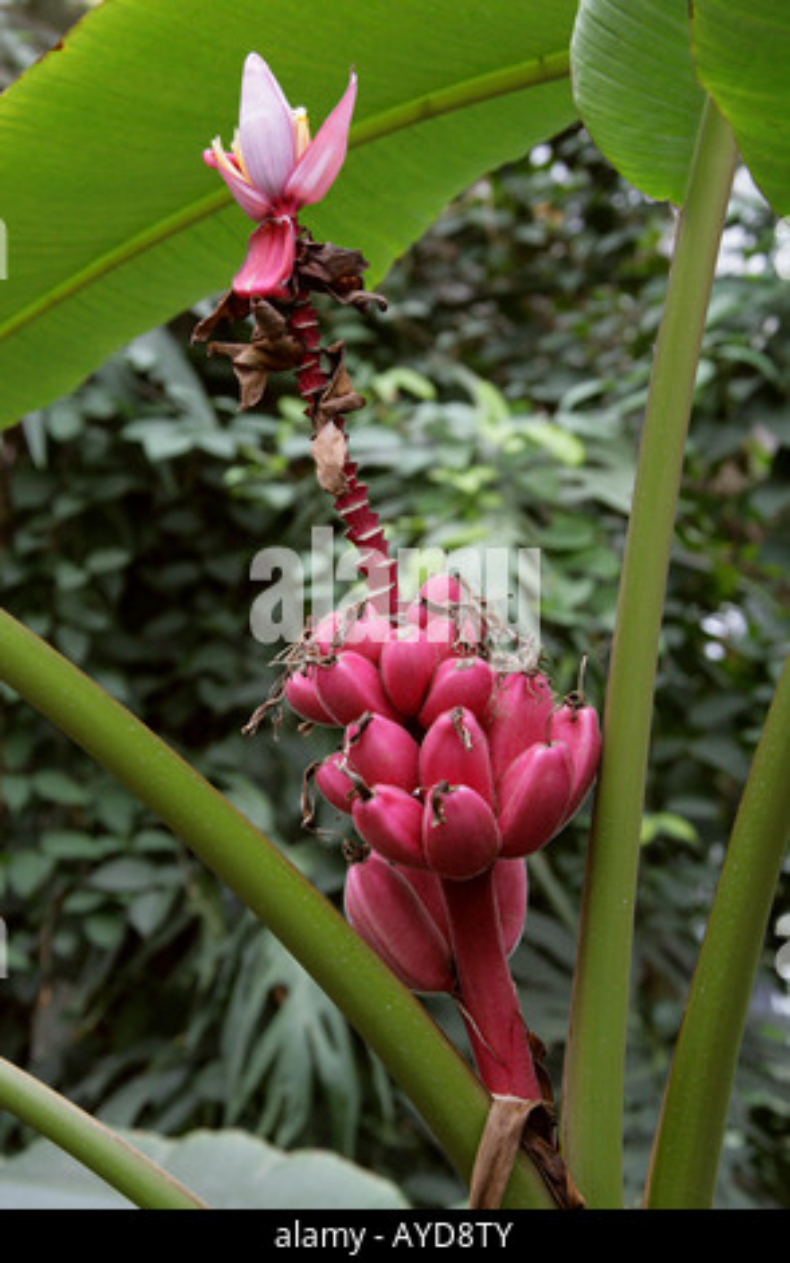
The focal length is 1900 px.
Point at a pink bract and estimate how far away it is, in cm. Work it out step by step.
Pixel: (278, 170)
Opposite edges: (261, 57), (261, 294)
Span in the image = 294 - 57 = 237 px
Real span: about 10.1 cm
Depth = focal length * real span / span in the image = 1900 * 10.1 / 237 = 81.0 cm
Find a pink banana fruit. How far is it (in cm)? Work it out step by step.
Pixel: (399, 925)
Opposite edges: (356, 863), (444, 990)
Span in the image = sqrt((444 - 356)^2 + (990 - 863)^2) = 155 px
Real span: about 6.9 cm
Depth = focal length * real span / span in the image = 1900 * 6.9 / 155 = 84.6 cm
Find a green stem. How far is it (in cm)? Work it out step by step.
Pixel: (635, 691)
Opposite edges: (587, 1199), (708, 103)
Span in the image = sqrt((708 - 587)^2 + (1199 - 103)^2) = 1103 px
Real span: about 49.6 cm
Depth = focal length * real span / span in the image = 1900 * 49.6 / 1103 = 85.4 cm
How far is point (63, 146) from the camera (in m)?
1.045
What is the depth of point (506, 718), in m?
0.847
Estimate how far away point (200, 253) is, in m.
1.150
